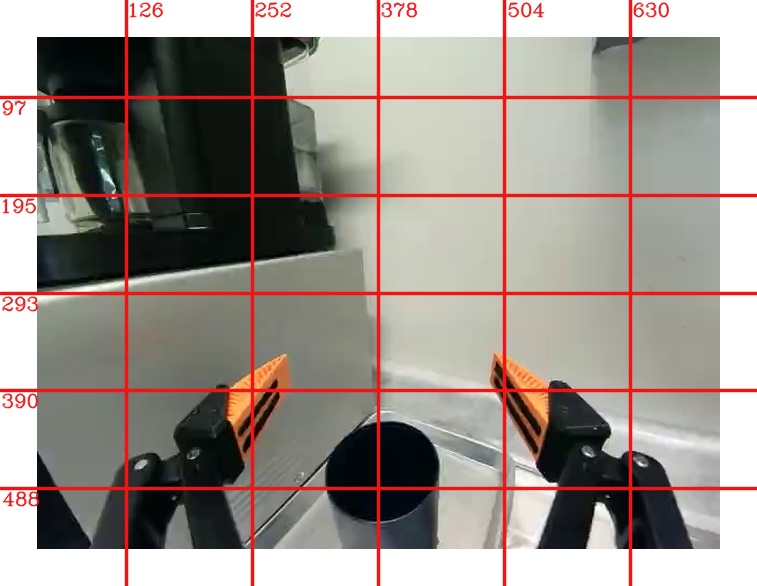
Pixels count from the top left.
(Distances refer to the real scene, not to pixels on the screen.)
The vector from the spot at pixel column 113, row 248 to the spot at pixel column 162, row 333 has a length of 0.071 m.
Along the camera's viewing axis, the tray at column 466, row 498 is 0.332 m out.
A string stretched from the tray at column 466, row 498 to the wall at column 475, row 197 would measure 0.407 m.
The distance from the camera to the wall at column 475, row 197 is 0.358 m.
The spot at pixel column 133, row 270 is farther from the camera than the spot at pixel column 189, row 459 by 0.096 m.
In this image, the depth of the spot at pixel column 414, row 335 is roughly 0.469 m.
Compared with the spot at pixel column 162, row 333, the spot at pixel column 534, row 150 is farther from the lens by 0.117 m.
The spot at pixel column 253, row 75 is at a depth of 0.262 m.
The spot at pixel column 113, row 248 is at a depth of 0.184 m.
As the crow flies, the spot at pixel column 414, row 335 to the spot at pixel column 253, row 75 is 0.410 m.
